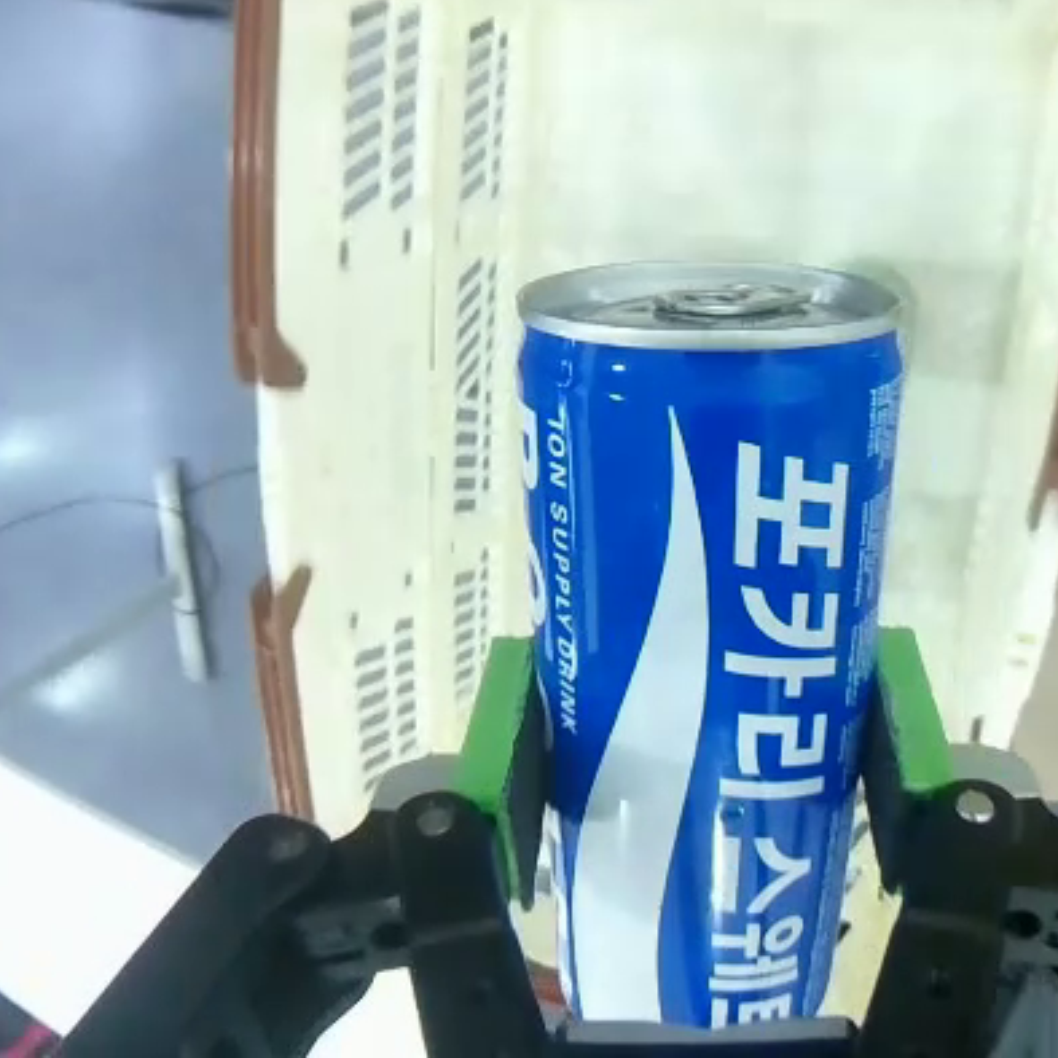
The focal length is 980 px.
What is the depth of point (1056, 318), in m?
0.277
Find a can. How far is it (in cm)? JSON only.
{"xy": [710, 406], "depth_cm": 10.4}
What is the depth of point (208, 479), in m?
1.732
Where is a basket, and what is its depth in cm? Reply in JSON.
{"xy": [511, 76], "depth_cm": 42.1}
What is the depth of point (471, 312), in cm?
42.4
